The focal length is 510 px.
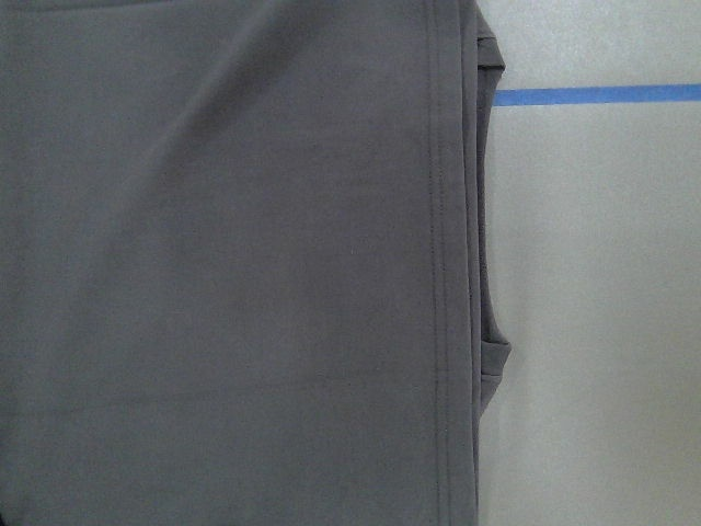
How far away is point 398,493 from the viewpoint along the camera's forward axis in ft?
0.964

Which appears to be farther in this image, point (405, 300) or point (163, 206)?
point (163, 206)

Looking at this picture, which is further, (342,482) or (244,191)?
(244,191)

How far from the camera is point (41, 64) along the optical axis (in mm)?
353

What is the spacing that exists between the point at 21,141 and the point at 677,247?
1.397ft

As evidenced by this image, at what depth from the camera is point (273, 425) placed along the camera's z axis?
30.9 cm

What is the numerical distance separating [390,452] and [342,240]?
128 millimetres

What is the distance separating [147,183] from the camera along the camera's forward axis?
1.097 feet

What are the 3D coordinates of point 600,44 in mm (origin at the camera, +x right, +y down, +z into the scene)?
(149, -130, 303)

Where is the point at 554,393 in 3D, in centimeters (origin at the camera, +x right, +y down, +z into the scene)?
(11.6, 7.6, 29.1)

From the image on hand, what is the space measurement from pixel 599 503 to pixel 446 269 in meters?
0.156

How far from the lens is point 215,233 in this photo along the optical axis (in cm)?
32.5

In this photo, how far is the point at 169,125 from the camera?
13.23 inches

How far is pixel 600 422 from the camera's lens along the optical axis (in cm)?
28.6

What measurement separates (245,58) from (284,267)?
0.141 metres

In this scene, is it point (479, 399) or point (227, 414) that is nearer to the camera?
point (479, 399)

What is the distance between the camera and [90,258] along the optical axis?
1.105 ft

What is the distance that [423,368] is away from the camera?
29.7 centimetres

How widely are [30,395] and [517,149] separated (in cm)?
35.2

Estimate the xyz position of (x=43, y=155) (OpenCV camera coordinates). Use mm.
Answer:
(-212, -73, 347)

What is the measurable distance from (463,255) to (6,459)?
32.8 centimetres
